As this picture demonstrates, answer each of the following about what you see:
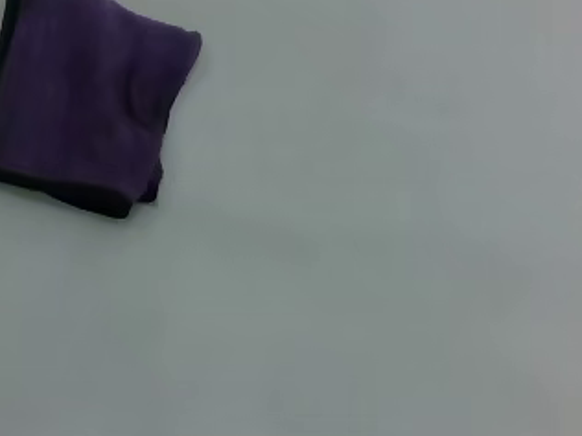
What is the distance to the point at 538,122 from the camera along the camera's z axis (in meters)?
0.615

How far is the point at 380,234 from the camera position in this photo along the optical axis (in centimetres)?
56.3

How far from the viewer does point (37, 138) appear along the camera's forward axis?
22.21 inches

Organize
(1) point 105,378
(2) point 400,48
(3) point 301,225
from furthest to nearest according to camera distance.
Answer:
(2) point 400,48, (3) point 301,225, (1) point 105,378

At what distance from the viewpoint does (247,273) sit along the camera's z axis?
541mm

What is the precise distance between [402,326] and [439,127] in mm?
123

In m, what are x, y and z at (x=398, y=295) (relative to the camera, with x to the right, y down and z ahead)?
(0.051, 0.037, 0.546)

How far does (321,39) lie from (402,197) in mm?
111

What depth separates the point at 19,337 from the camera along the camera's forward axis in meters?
0.507

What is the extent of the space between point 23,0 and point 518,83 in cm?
27.2

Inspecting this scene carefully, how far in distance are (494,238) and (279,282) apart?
0.366ft

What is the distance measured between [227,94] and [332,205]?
8.7 centimetres

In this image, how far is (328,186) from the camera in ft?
1.889

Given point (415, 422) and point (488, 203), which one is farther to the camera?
point (488, 203)

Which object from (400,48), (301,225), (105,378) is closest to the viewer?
(105,378)

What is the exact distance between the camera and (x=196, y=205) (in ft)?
1.835

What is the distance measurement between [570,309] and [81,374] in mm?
234

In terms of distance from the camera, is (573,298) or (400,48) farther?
(400,48)

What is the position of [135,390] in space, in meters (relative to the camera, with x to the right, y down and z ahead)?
(-0.070, 0.078, 0.500)

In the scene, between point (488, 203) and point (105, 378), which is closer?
point (105, 378)

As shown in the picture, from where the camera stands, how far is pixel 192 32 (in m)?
0.614

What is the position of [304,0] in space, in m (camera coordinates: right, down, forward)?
(0.007, -0.123, 0.645)

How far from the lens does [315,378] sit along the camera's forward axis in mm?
515
